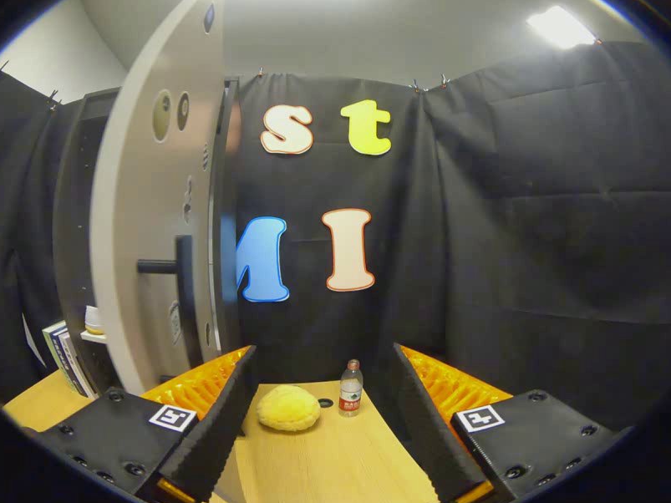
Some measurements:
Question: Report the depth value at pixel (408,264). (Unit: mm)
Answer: Roughly 914mm

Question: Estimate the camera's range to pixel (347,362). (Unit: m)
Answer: Roughly 0.933m

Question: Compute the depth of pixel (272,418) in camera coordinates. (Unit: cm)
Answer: Roughly 56.5cm

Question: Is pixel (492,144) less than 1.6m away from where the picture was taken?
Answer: Yes

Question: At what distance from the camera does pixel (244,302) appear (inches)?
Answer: Roughly 34.2in

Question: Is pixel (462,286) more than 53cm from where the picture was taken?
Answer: Yes

